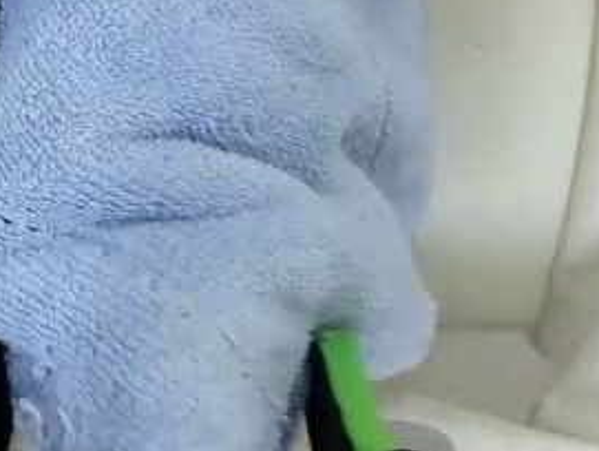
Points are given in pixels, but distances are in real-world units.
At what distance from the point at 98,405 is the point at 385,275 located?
56 millimetres

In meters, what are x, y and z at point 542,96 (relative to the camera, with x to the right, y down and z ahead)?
(0.078, -0.039, 0.244)

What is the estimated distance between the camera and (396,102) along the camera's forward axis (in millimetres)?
153

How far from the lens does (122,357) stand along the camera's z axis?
0.12 m

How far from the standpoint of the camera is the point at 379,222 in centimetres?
14.1

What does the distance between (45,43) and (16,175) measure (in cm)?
2.1

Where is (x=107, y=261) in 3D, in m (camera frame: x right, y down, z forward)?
(-0.028, 0.006, 0.117)

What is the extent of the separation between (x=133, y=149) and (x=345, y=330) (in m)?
0.05

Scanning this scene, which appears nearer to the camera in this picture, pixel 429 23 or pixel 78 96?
pixel 78 96

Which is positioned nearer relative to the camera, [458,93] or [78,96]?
[78,96]

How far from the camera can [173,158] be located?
0.12m

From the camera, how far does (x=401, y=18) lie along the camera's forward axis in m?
0.15

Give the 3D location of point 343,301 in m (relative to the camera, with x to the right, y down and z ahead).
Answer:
(0.008, 0.013, 0.136)

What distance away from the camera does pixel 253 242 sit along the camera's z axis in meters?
0.12

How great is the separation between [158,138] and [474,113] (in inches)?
5.84

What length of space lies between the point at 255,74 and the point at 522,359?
0.17 m

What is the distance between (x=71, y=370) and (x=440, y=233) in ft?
0.55

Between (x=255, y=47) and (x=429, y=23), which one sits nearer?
(x=255, y=47)

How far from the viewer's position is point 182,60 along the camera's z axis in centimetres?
11.8

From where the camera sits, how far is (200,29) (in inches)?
4.63

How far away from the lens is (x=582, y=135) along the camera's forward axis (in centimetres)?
24.9
